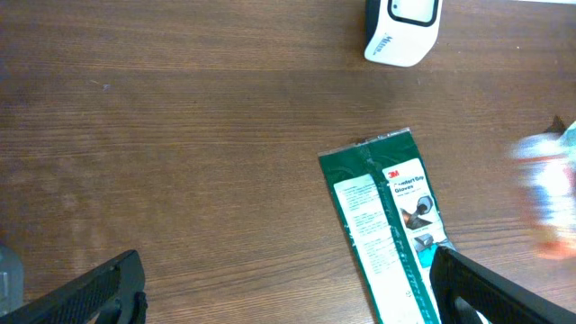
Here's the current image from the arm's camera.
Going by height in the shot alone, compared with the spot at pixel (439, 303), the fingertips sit higher.
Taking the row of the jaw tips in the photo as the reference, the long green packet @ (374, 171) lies above it.
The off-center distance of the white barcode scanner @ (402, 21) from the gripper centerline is 15.0 cm to the right.
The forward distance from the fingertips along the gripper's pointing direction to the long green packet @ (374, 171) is 26.6 cm.
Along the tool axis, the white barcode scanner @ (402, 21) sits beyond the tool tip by 35.6 cm.
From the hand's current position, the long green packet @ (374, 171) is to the right.
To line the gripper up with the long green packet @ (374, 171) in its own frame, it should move 11.1 cm to the right and 10.5 cm down.
